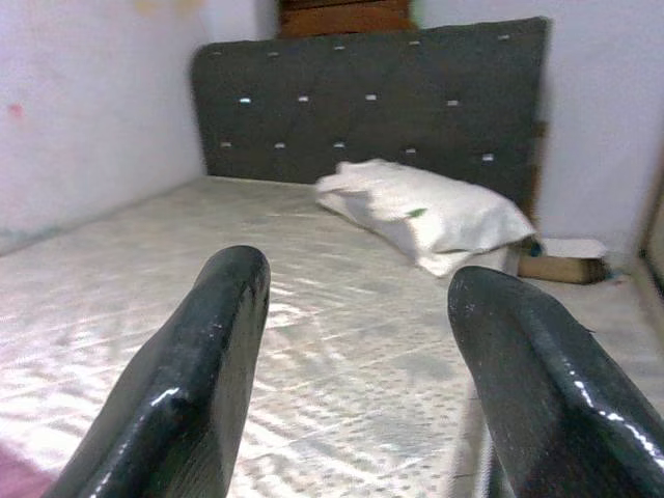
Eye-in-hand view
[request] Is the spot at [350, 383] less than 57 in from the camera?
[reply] yes
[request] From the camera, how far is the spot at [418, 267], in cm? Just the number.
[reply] 101
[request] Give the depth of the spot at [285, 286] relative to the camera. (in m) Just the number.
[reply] 0.94
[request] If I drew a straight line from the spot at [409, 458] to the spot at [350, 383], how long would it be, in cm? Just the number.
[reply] 15
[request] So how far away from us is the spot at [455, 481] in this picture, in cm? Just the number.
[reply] 52
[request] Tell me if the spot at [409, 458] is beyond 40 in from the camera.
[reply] no
